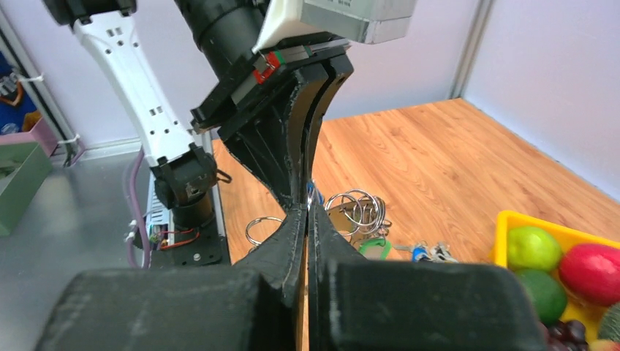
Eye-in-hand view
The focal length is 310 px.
What's the camera depth reading for the spot at 409,151?
(1) 126.5 centimetres
(2) 70.6 centimetres
2
Is the spot at 506,34 or is the spot at 73,25 the farther one from the camera?
(1) the spot at 506,34
(2) the spot at 73,25
1
Tell me: the spot at 138,263 or the spot at 589,110, which is nearer the camera?
(1) the spot at 138,263
(2) the spot at 589,110
1
